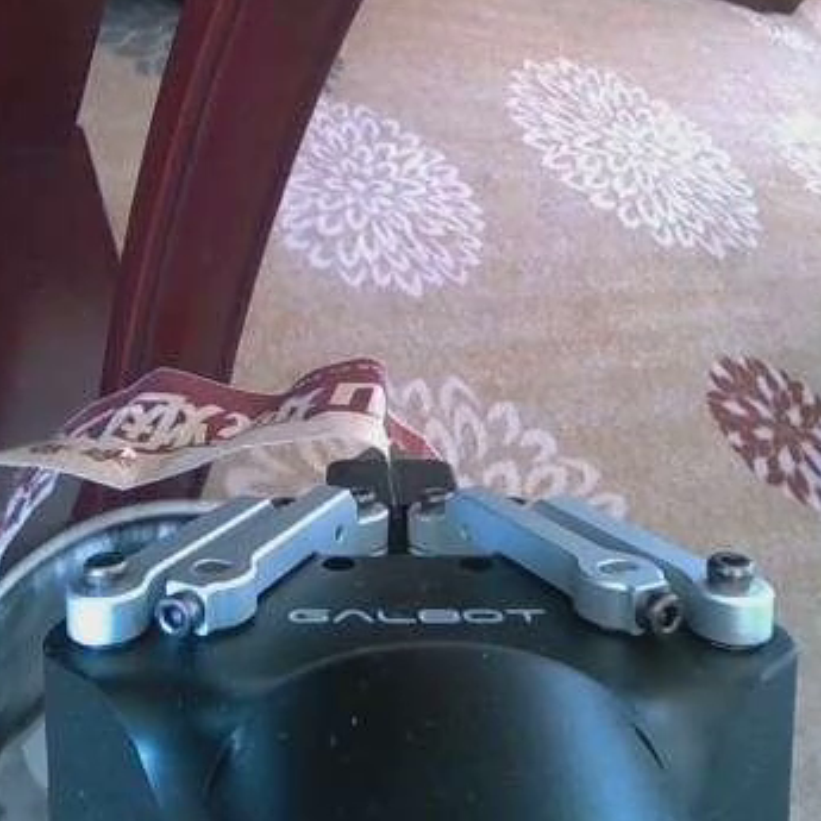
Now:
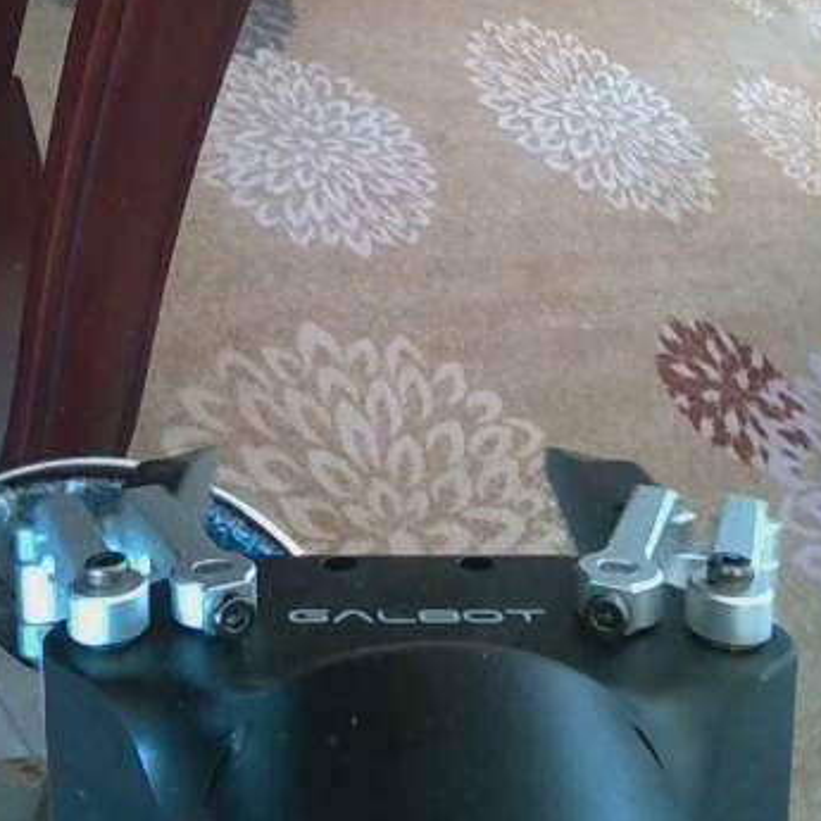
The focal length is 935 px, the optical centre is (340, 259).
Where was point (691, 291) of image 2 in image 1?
[739, 328]
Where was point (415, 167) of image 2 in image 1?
[462, 208]
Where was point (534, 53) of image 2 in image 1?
[575, 92]
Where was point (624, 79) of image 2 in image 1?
[664, 116]
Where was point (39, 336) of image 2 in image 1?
[121, 384]
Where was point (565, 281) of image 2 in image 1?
[614, 320]
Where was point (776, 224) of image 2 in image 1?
out of view
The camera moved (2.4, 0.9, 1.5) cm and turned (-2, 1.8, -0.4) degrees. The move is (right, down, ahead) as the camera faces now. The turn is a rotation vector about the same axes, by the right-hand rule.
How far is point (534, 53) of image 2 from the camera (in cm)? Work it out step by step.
In image 1: (575, 92)
Lens distortion: small
Corrected for the turn = (575, 92) rotated by (2, -1.8, 0.4) degrees = (547, 61)
Shift in x = 547 - 534 = 13 px
Pixels from centre = 547 - 340 = 207 px
Depth = (focal length · move right - pixels from centre · move ahead) / shift = (935 · 2.4 - 207 · 1.5) / 13 = (2244 - 310.5) / 13 = 1933.5 / 13 = 148.7 cm
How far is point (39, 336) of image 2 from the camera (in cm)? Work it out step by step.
In image 1: (121, 384)
Lens distortion: small
Corrected for the turn = (121, 384) rotated by (2, -1.8, 0.4) degrees = (90, 350)
Shift in x = 90 - 39 = 51 px
Pixels from centre = 90 - 340 = -250 px
Depth = (focal length · move right - pixels from centre · move ahead) / shift = (935 · 2.4 - (-250) · 1.5) / 51 = (2244 - (-375)) / 51 = 2619 / 51 = 51.4 cm
